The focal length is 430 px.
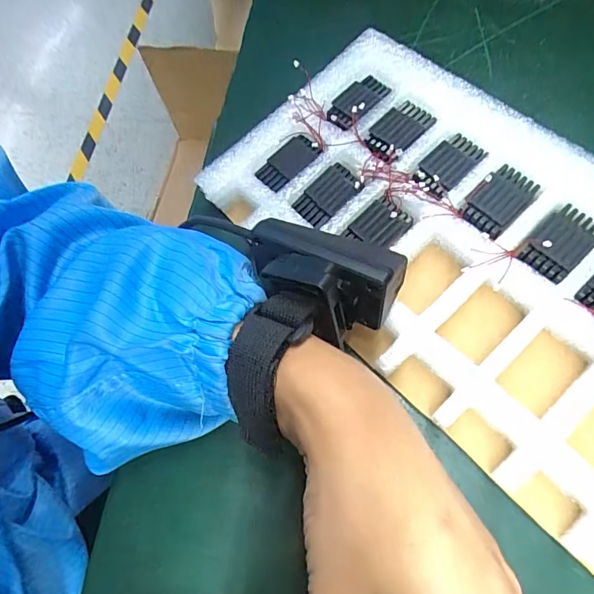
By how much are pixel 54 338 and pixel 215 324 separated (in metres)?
0.080

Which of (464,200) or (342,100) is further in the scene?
(342,100)

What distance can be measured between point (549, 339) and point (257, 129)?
19.8 centimetres

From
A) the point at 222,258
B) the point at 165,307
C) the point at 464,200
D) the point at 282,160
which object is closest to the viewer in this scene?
the point at 165,307

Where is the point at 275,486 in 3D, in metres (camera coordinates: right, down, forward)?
(-0.011, 0.092, 0.210)

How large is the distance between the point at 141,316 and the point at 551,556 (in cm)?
20.6

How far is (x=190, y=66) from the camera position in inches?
28.58

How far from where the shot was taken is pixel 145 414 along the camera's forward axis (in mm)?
205

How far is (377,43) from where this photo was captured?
269 mm

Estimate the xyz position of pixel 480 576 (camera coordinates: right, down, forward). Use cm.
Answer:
(5.7, 8.7, 13.4)

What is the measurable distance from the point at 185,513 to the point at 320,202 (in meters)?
0.176

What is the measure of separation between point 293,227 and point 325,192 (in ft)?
0.163

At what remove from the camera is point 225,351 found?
0.168 metres

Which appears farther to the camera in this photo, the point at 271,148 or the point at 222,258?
the point at 271,148

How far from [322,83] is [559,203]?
0.496 ft

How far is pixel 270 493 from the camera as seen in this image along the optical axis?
0.210 metres

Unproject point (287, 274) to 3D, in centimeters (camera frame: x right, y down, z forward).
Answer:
(-0.4, -0.9, 18.0)

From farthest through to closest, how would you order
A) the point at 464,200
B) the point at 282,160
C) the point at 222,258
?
1. the point at 282,160
2. the point at 464,200
3. the point at 222,258

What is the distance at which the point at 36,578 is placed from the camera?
9.51 inches

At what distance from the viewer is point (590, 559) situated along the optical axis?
179 mm

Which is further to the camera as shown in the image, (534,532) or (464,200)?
(464,200)

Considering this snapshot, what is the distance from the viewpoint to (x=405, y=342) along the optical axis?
0.206 metres

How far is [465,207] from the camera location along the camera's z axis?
0.225 m
